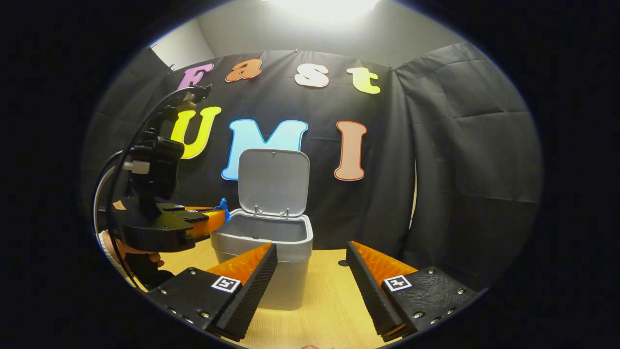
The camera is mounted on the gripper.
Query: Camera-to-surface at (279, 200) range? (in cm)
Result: 40.9 cm
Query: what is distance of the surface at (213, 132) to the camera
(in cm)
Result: 56.5 cm
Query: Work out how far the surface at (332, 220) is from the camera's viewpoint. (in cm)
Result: 68.8 cm
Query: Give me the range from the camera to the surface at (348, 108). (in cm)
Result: 66.1 cm
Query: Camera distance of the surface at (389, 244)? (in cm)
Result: 70.5 cm
